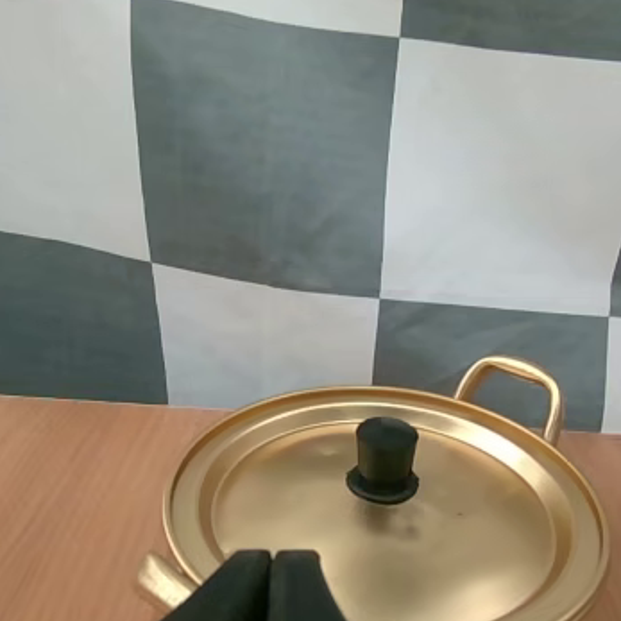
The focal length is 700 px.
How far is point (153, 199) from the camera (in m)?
0.44
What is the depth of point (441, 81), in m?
0.41
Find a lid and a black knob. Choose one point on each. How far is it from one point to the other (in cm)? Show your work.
Lid: at (455, 530), depth ~ 25.4 cm
Black knob: at (383, 476), depth ~ 26.3 cm
Offset across the image ~ 3.2 cm
Depth offset = 26.3 - 25.4 = 0.9 cm
Straight-line distance = sqrt(offset across the image**2 + depth offset**2) = sqrt(3.2**2 + 0.9**2) = 3.3 cm
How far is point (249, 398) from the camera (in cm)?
50.1
